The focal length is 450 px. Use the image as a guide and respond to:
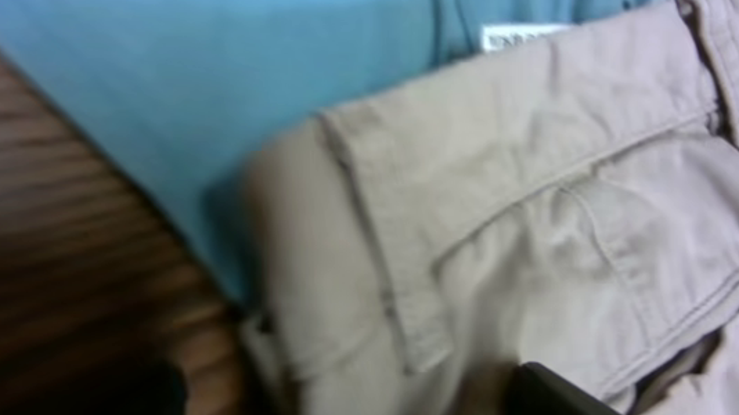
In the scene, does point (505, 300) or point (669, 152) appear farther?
point (669, 152)

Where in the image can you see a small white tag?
(523, 36)

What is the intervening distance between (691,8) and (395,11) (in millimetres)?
89

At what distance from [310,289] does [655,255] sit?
10.5 cm

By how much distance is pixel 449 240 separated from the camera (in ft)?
0.309

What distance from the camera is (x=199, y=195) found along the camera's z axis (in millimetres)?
99

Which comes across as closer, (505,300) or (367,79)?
(505,300)

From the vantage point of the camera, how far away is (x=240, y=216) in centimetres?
10.4

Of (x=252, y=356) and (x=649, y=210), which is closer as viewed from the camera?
(x=252, y=356)

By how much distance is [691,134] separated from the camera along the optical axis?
0.141 meters

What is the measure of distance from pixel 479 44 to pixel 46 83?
119mm

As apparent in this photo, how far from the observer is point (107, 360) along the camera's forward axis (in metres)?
0.085

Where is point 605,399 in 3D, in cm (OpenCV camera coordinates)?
(5.8, 4.8, 11.2)

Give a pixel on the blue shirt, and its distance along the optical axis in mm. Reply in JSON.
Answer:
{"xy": [226, 69], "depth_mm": 105}

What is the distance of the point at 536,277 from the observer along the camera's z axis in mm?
105

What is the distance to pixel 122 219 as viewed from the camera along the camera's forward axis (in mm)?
90

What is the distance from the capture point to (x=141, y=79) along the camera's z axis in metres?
0.093

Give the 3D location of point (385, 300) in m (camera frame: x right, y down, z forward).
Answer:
(0.003, 0.017, 0.080)

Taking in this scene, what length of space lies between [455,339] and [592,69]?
0.085 metres

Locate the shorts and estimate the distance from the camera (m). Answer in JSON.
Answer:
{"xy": [558, 181], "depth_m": 0.115}
